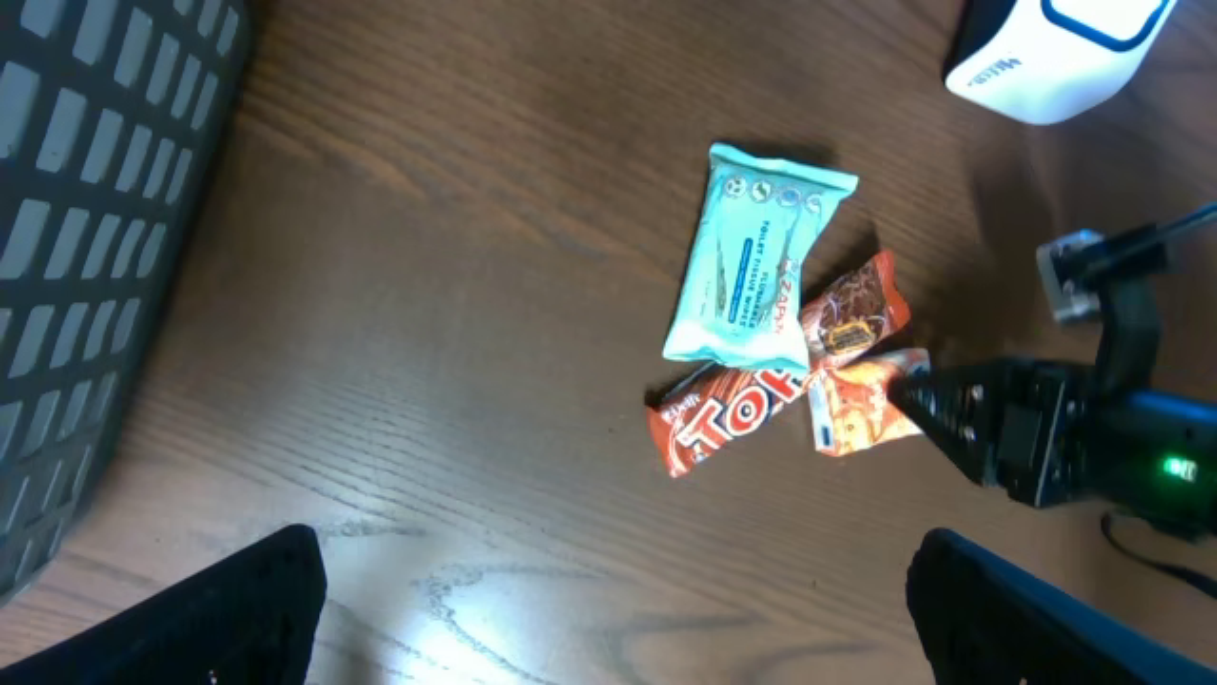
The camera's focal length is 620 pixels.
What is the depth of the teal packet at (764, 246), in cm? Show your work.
Physical size: about 12.1 cm
Edges: (736, 366), (785, 161)
Size in pixels = sqrt((785 - 736)^2 + (366 - 161)^2) = 211 px
Depth = focal length * physical size / size in pixels = 620 * 12.1 / 211 = 35.6 cm
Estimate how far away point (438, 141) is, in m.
0.348
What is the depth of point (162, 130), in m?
0.272
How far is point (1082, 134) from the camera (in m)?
0.420
